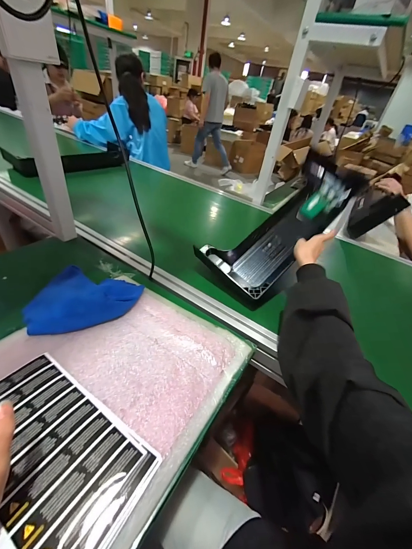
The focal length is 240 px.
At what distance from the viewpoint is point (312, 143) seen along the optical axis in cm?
138.0

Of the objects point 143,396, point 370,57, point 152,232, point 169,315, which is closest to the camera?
point 143,396

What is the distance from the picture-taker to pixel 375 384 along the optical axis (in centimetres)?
31.1

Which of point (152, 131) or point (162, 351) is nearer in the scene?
point (162, 351)

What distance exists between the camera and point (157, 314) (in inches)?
18.49

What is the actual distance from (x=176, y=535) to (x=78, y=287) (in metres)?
0.49

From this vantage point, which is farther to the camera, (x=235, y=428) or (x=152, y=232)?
(x=152, y=232)

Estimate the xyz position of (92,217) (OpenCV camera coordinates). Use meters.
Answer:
(-0.495, -0.252, 1.035)

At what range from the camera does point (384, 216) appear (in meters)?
0.81

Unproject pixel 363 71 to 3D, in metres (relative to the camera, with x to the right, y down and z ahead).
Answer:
(0.706, -0.910, 1.057)

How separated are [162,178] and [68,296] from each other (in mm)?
1480

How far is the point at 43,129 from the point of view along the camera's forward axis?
1.582ft

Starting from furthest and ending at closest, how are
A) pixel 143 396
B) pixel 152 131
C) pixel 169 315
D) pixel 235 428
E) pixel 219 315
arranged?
pixel 152 131 > pixel 235 428 > pixel 219 315 > pixel 169 315 > pixel 143 396

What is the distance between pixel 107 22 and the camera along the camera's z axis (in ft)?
5.39

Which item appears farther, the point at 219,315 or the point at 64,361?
the point at 219,315

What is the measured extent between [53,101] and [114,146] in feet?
3.60

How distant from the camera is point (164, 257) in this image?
75.46 inches

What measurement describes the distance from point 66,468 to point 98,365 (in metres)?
0.13

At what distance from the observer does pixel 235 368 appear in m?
0.42

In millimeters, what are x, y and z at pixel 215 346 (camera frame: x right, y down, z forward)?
(17, 131, 430)

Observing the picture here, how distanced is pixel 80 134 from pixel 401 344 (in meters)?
2.00

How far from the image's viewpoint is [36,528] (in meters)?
0.23

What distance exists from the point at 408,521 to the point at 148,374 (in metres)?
0.31
